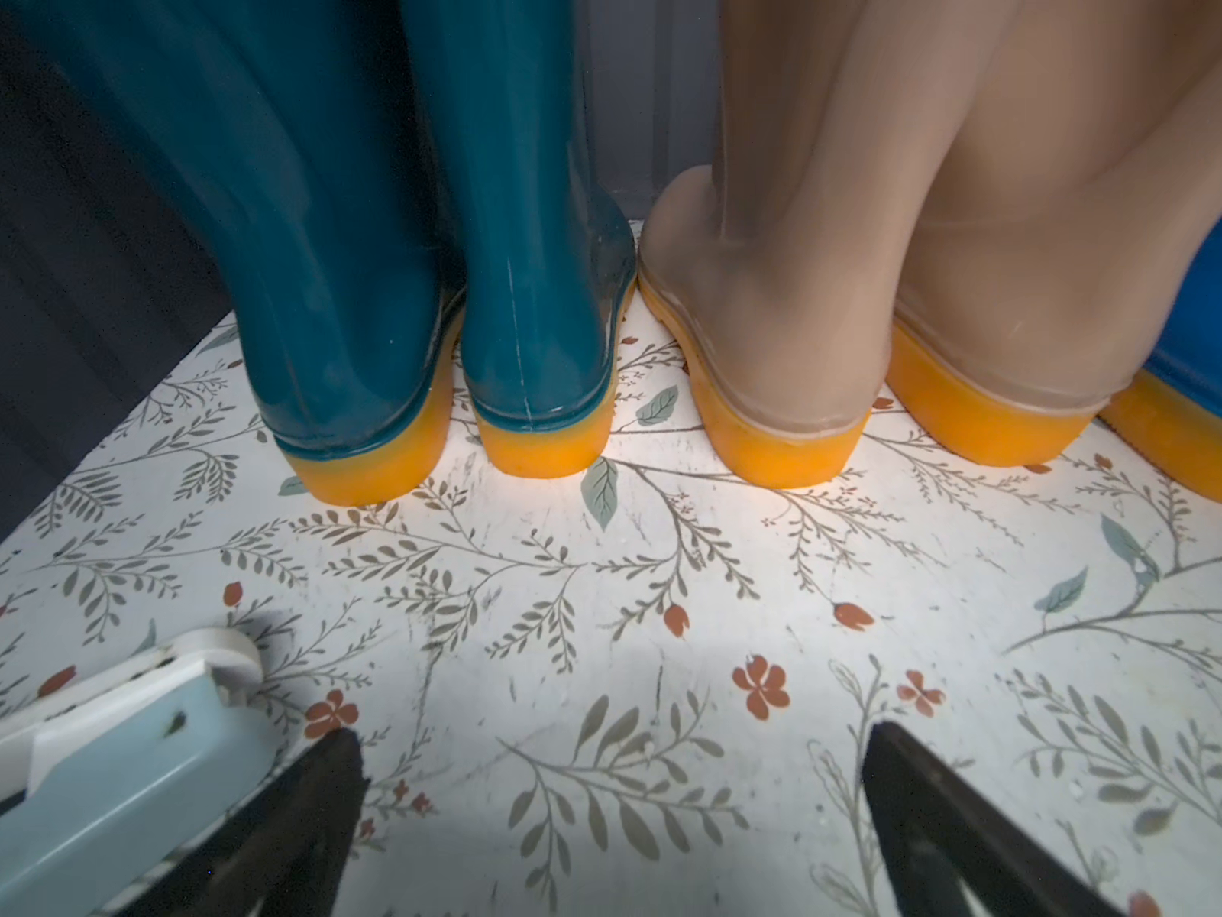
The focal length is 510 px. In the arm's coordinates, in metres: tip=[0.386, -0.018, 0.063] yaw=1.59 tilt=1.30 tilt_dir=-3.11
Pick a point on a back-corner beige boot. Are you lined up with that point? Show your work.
Back-corner beige boot: pixel (774, 237)
Going straight down, the gripper lands at: (616, 826)
Offset right in the picture ≈ 0.052 m
Offset up in the picture ≈ 0.122 m
Picture right, in the arm's axes = (cos(yaw), sin(yaw)) = (cos(1.59), sin(1.59)) = (-0.019, 1.000)
Picture up, in the arm's axes = (-sin(yaw), cos(yaw)) = (-1.000, -0.019)
Move = offset right × picture right + offset up × picture up = 0.052 × (-0.019, 1.000) + 0.122 × (-1.000, -0.019) = (-0.123, 0.050) m
Goal = tip + move = (0.386, -0.018) + (-0.123, 0.050) = (0.263, 0.032) m
Distance to move = √((-0.123)² + 0.050²) = 0.133 m
Lined up (within 0.02 m)? 0.133 ≥ 0.02, so no
